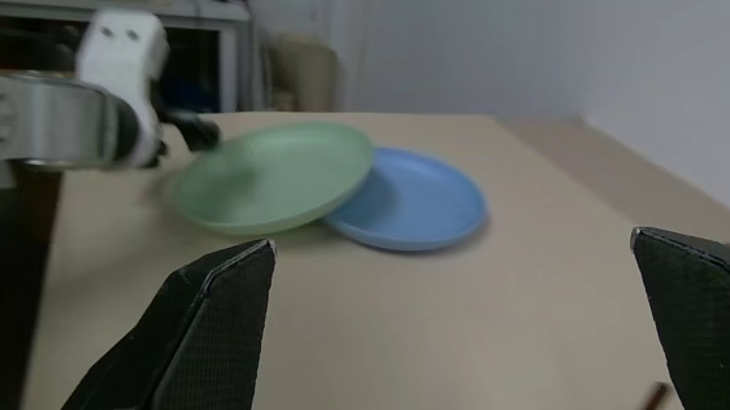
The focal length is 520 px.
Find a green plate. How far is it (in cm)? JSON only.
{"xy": [272, 180], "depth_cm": 51.4}
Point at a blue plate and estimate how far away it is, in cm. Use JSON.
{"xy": [416, 204], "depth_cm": 52.9}
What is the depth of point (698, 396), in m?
0.08
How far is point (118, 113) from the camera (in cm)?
34.9
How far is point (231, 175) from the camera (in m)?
0.51
